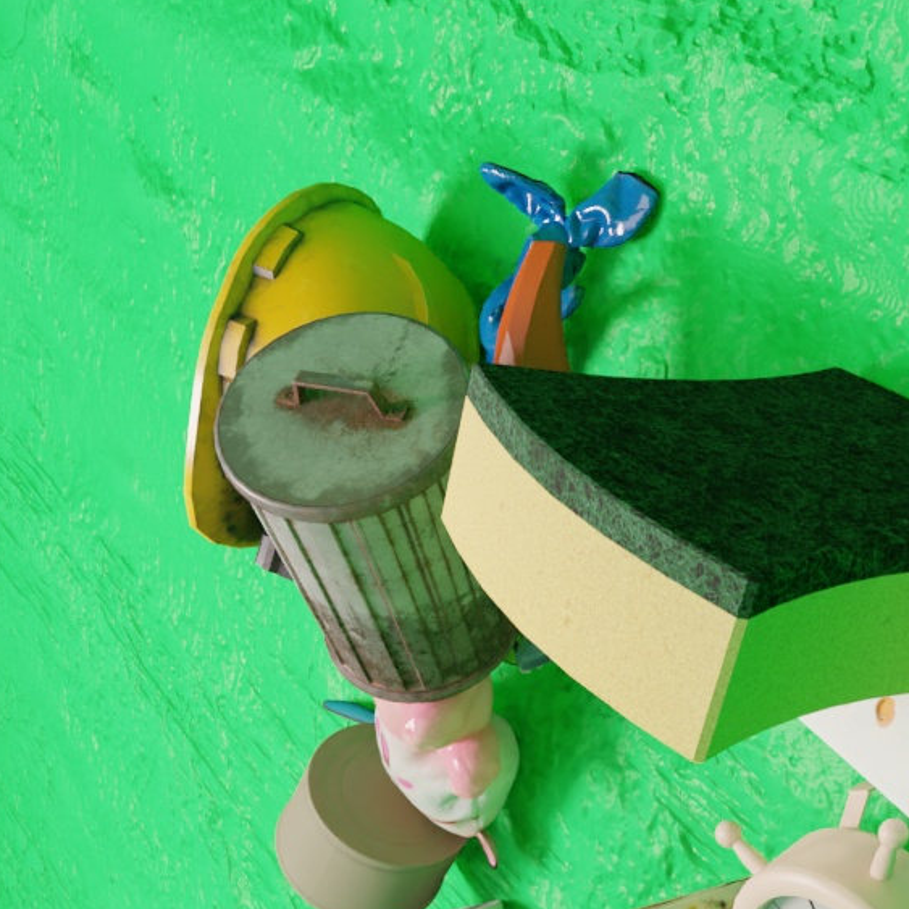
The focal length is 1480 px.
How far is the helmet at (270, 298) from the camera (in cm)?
97.3
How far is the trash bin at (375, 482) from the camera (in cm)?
80.2
